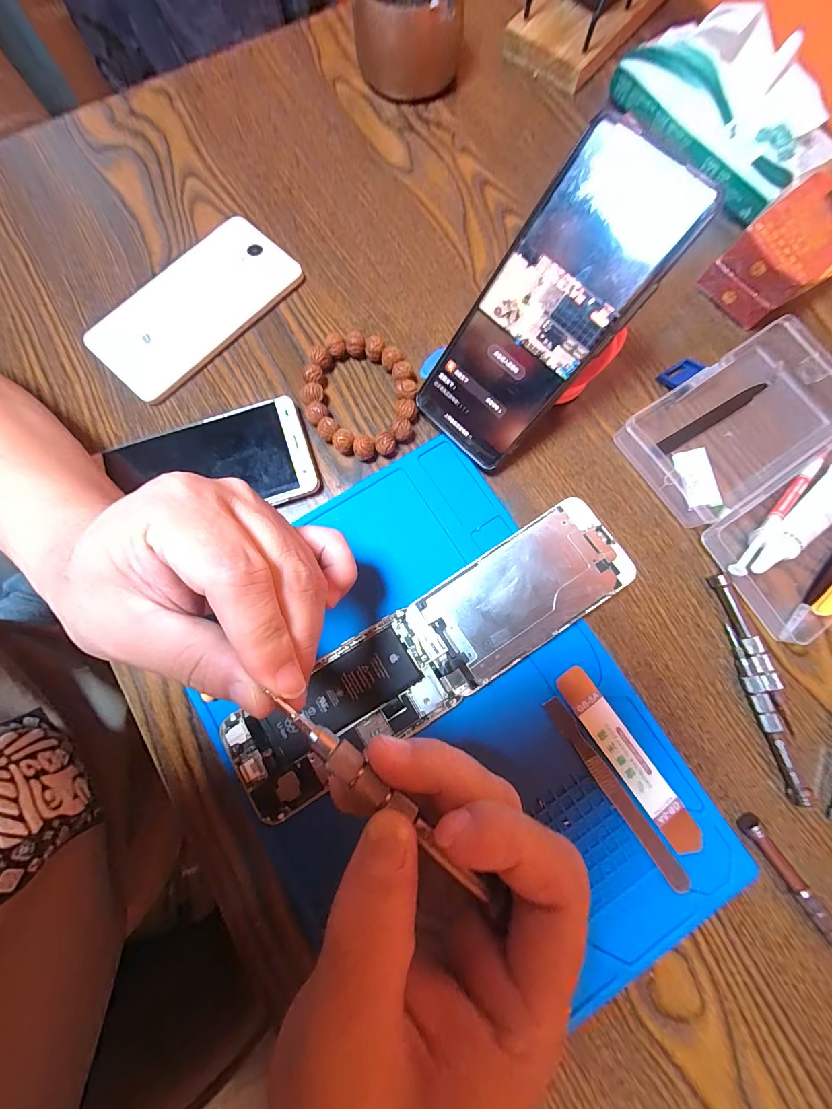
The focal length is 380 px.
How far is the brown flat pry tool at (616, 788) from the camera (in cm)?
22.0
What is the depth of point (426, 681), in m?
0.221
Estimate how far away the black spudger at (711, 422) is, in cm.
26.6
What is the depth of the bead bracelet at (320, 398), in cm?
26.3
